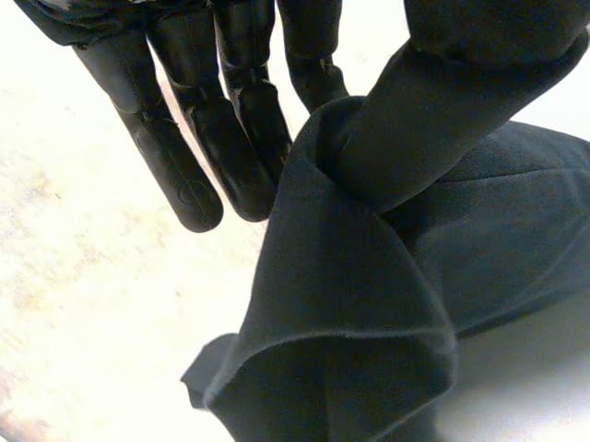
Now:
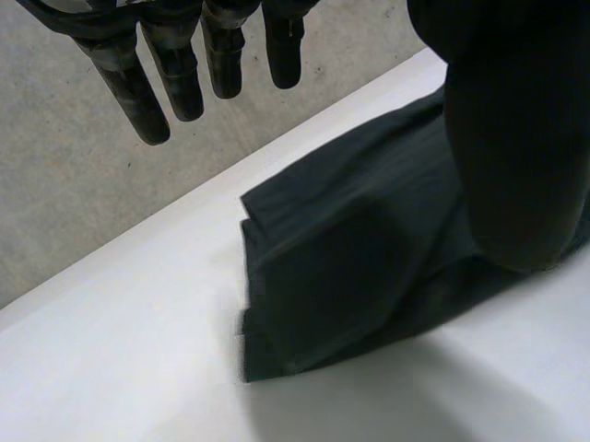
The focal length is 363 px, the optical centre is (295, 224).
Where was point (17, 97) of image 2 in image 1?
[80, 254]
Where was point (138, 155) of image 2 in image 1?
[185, 283]
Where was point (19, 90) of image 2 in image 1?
[81, 249]
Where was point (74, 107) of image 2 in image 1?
[126, 253]
